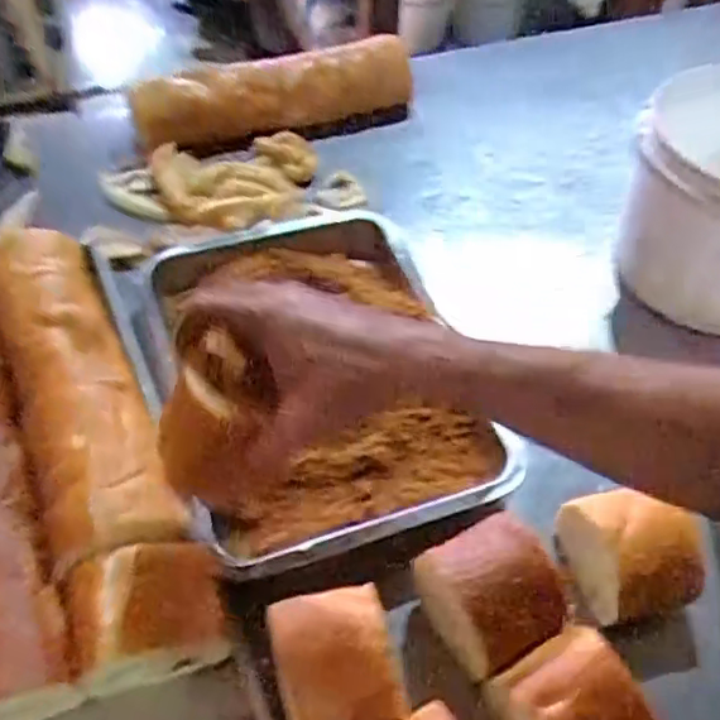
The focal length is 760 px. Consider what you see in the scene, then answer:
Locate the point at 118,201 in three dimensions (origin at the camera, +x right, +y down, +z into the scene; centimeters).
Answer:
(-26.8, -17.5, 84.1)

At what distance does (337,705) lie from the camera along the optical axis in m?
0.47

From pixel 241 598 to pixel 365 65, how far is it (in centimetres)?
66.5

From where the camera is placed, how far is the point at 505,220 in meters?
0.86

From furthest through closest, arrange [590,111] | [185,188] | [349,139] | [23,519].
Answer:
[590,111] → [349,139] → [185,188] → [23,519]

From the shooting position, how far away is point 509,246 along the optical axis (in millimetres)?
899

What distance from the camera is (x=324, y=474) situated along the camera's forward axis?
59.1 centimetres

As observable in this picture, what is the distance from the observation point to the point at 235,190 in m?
0.83

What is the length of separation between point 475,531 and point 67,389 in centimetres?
33.0

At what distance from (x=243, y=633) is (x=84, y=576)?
0.367 feet

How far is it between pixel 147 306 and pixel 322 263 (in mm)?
171

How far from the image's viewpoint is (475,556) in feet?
1.66

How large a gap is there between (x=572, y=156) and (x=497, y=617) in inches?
24.61

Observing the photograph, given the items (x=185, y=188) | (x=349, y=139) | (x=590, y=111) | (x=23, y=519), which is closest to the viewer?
(x=23, y=519)

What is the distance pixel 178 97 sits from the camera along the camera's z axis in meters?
0.88

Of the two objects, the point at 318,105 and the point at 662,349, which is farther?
the point at 318,105

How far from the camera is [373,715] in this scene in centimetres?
46.9

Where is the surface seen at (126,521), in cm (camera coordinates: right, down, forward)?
(-15.7, 10.9, 51.3)

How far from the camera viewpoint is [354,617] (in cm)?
48.1

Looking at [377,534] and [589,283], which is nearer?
[377,534]

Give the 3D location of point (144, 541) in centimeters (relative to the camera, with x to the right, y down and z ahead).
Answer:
(-14.6, 12.3, 51.4)

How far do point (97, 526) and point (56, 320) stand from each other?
212 mm

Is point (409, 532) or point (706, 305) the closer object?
point (409, 532)
